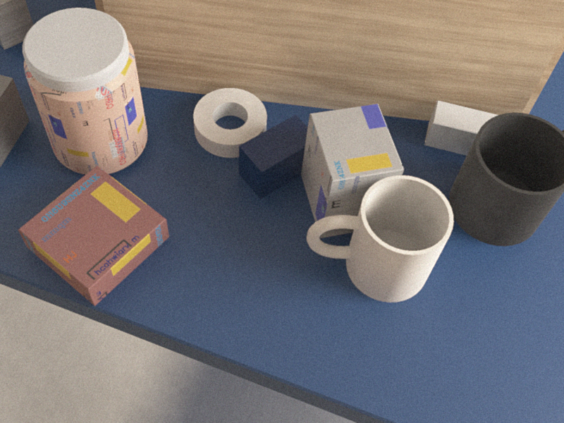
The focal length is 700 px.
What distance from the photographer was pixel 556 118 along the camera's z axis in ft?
2.227

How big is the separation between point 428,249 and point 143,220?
224mm

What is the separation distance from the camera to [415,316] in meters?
0.560

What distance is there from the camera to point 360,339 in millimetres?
546

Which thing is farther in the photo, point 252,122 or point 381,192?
point 252,122

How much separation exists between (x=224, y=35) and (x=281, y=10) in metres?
0.059

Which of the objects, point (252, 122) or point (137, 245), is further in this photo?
point (252, 122)

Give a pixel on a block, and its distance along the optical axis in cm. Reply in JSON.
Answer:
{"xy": [273, 156], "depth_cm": 58.3}

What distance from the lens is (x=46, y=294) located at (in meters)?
0.561

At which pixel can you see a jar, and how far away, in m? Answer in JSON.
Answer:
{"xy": [86, 89], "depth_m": 0.520}

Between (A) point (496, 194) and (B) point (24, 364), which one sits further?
(B) point (24, 364)

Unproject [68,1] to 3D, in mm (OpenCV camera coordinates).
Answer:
(-222, -218, 725)

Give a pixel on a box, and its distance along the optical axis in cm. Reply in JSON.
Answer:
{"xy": [346, 160], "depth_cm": 53.0}

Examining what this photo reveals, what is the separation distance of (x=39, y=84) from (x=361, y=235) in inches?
10.51

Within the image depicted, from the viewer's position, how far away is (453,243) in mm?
597

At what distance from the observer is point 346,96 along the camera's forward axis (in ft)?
2.137

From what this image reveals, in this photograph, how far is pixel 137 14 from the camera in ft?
1.941

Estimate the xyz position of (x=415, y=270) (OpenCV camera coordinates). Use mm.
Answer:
(99, 44, 519)

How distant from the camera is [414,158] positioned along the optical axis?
0.643 metres

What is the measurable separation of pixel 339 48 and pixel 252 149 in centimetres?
11.6
